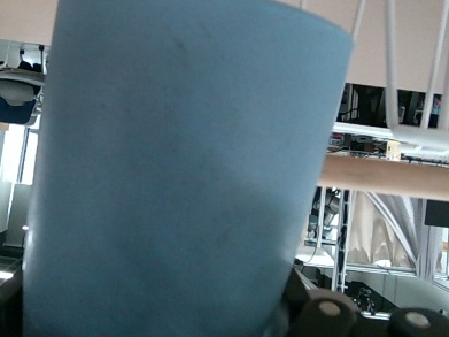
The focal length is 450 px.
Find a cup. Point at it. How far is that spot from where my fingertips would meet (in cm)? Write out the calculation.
Where the fingertips would meet: pixel (160, 272), depth ≈ 16.4 cm
Cup: pixel (185, 180), depth ≈ 9.6 cm
Ahead = object depth - fingertip depth = 9.6 - 16.4 = -6.8 cm
Right of the fingertips ≈ 1.0 cm
Down from the fingertips ≈ -4.6 cm
Straight-line distance = sqrt(ahead^2 + right^2 + down^2) = sqrt((-6.8)^2 + 1.0^2 + (-4.6)^2) = 8.3 cm
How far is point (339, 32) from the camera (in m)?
0.10
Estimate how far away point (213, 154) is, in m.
0.10
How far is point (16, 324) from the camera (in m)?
0.13
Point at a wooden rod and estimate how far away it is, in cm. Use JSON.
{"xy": [436, 177], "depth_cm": 17.8}
